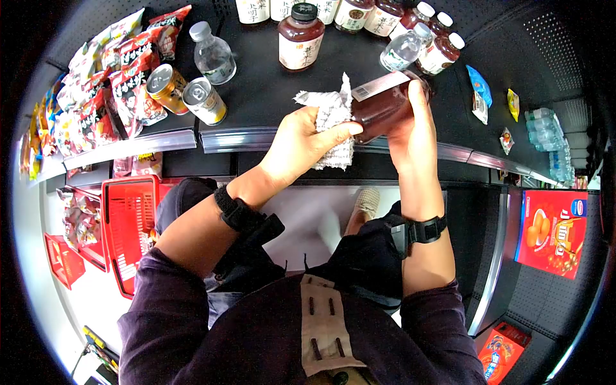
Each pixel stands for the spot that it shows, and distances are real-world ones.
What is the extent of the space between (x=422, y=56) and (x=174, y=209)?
2.074ft

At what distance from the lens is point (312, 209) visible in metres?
0.757

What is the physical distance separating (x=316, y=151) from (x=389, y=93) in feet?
0.391

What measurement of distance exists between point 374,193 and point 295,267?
1.438 feet

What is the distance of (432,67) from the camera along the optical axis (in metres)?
0.347

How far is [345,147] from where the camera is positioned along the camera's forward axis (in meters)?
0.232

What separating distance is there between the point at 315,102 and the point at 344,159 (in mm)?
79

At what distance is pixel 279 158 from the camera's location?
0.237m

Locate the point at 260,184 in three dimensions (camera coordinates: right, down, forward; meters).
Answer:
(-0.066, -0.015, 0.236)

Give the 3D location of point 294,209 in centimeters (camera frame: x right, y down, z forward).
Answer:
(-7.8, 4.5, 73.9)

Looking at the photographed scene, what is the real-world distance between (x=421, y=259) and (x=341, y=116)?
0.787 feet

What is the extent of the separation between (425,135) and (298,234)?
2.016ft

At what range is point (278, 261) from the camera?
75.1cm

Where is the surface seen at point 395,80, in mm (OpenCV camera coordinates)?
(104, -151, 208)

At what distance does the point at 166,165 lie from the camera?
2.096 ft

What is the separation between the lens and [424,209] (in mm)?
250

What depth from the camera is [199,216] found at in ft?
0.744

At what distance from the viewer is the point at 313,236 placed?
77.6 cm
